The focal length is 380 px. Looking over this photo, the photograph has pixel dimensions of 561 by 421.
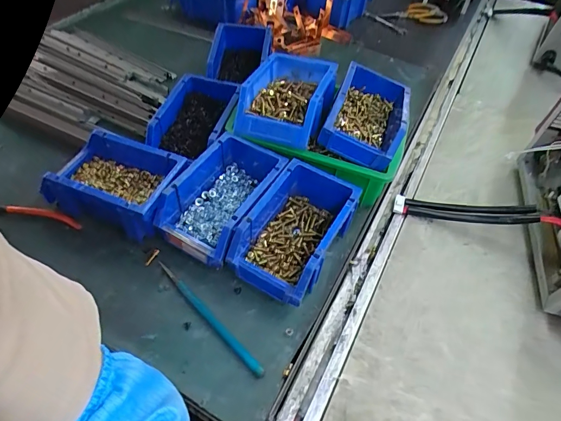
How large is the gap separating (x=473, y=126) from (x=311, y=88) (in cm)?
34.3

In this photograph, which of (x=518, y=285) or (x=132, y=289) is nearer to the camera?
(x=132, y=289)

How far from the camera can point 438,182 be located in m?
0.62

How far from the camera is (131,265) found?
1.551 ft

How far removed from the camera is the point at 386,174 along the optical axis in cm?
49.1

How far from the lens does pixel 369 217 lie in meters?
0.54

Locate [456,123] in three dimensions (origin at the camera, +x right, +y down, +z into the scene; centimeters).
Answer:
(32.9, -16.3, 70.6)

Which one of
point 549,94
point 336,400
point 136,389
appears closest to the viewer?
point 136,389

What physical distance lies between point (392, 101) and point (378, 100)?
21mm

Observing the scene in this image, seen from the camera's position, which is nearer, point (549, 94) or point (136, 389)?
point (136, 389)

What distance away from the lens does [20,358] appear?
202 mm

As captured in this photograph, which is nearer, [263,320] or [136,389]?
[136,389]

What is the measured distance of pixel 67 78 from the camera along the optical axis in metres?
0.67

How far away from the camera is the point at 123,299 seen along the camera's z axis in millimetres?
438

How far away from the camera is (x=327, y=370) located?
1.380 feet

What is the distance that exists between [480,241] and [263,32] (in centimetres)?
52.3

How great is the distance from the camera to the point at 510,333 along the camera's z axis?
470mm

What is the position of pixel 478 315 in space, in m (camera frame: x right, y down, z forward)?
(0.252, 0.133, 0.480)

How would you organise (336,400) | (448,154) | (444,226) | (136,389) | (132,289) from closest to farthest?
1. (136,389)
2. (336,400)
3. (132,289)
4. (444,226)
5. (448,154)

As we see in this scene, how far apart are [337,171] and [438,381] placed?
0.28m

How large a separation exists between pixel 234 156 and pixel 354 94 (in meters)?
0.21

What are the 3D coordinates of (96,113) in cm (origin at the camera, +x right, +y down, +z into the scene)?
(-30.1, -15.9, 61.6)

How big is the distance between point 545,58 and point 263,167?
66.9 cm
